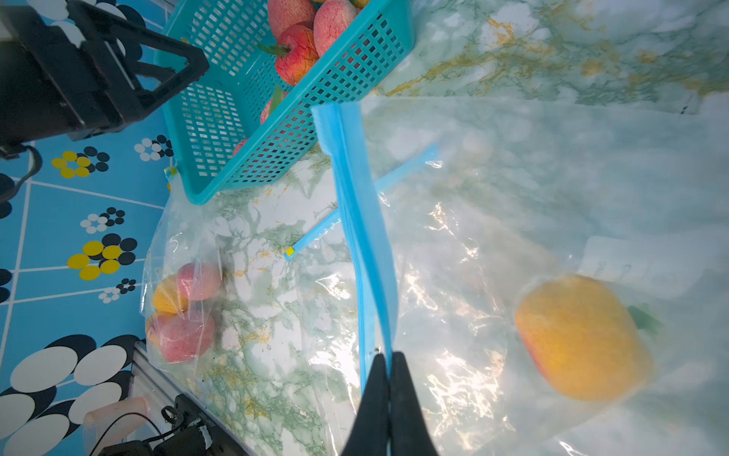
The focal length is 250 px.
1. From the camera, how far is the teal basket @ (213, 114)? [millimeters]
391 millimeters.
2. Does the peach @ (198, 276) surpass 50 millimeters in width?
Yep.
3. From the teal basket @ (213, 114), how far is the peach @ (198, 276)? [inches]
9.1 inches.
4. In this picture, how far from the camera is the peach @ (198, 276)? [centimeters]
38.0 centimeters.
